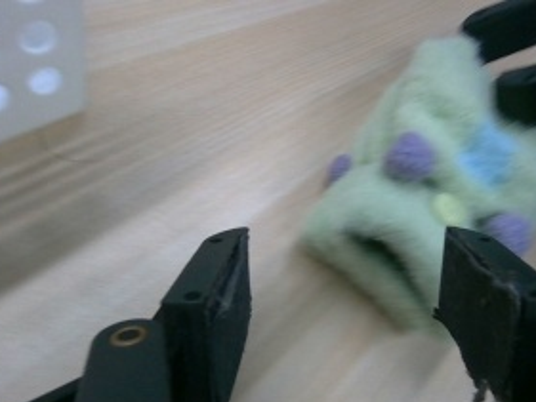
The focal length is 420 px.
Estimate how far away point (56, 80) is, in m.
0.12
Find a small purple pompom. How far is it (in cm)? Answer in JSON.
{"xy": [411, 157], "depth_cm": 13.0}
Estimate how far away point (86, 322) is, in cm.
11.3
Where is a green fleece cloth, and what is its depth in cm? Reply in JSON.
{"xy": [445, 166], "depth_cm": 13.4}
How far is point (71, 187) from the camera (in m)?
0.13
